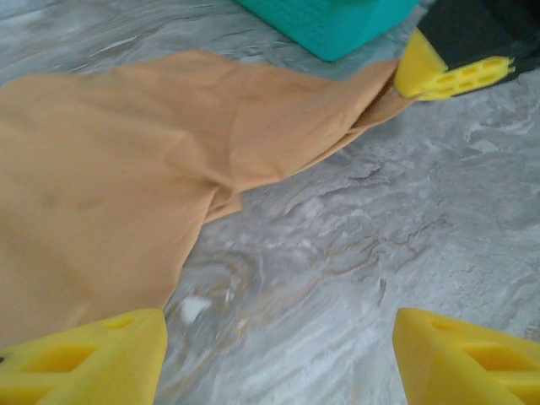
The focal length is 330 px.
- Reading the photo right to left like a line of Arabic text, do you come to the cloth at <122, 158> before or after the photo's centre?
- After.
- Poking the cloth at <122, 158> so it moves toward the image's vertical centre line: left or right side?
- Left.
